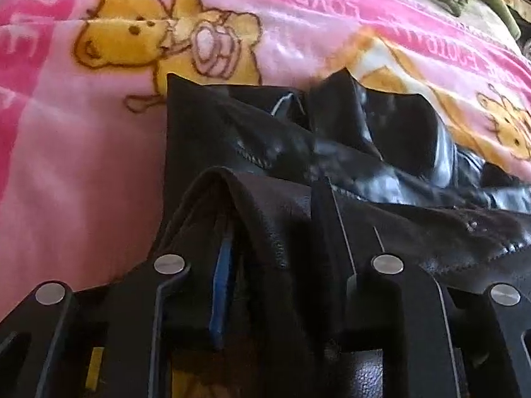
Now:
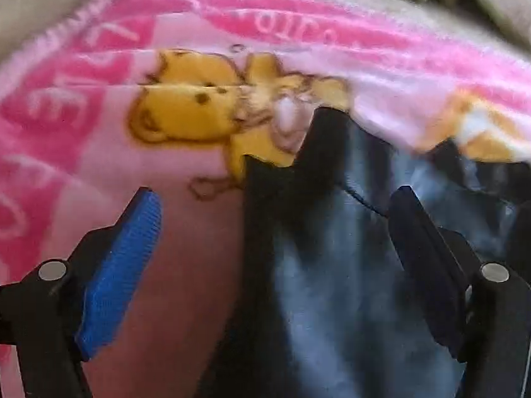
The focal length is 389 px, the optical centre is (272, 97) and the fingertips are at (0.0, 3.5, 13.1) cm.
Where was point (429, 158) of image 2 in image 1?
[325, 85]
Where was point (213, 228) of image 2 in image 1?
[144, 135]
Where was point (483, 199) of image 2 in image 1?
[374, 128]
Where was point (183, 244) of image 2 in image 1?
[121, 148]
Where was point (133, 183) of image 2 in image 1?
[80, 101]
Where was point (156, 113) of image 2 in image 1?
[96, 43]
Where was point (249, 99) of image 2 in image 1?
[174, 30]
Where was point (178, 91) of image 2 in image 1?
[115, 24]
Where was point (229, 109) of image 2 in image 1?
[157, 39]
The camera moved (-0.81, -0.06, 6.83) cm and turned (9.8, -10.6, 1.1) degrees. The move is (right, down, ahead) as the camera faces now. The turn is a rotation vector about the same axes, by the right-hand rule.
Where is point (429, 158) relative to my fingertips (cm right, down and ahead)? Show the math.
Match in image 1: (325, 85)
Lens distortion: too large to triangulate
Depth by eye ≈ 32.0 cm
Right of the camera ≈ 13.9 cm
Down from the camera ≈ 5.4 cm
From the fingertips = (right, down, depth) − fingertips = (13.9, 5.4, 32.0) − (0.0, 3.5, 13.1) = (13.9, 1.9, 18.9) cm
Between the fingers? no
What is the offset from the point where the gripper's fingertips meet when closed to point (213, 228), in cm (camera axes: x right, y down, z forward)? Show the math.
Match in image 1: (144, 135)
Lens distortion: too large to triangulate
Depth by eye ≈ 24.7 cm
Right of the camera ≈ -3.9 cm
Down from the camera ≈ 8.8 cm
From the fingertips = (right, down, depth) − fingertips = (-3.9, 8.8, 24.7) − (0.0, 3.5, 13.1) = (-3.9, 5.3, 11.6) cm
Between the fingers? no
